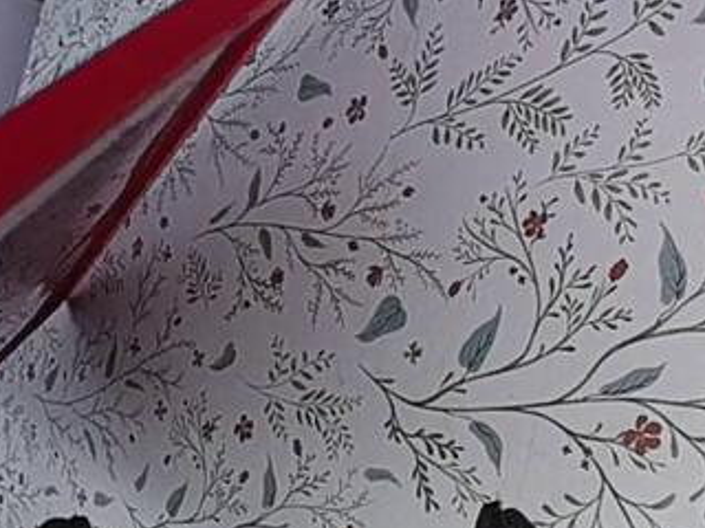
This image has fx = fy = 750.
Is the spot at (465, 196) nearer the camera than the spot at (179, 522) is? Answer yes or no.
Yes
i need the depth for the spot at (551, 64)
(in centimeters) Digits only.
33.9
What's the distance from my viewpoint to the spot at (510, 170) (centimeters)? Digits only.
34.6
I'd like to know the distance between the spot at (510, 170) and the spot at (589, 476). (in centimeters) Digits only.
14.4
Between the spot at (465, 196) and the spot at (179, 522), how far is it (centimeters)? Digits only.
28.3
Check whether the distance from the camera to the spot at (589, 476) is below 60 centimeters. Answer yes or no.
Yes
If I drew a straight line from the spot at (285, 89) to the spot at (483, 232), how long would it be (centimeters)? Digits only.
19.1
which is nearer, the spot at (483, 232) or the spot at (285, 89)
spot at (483, 232)
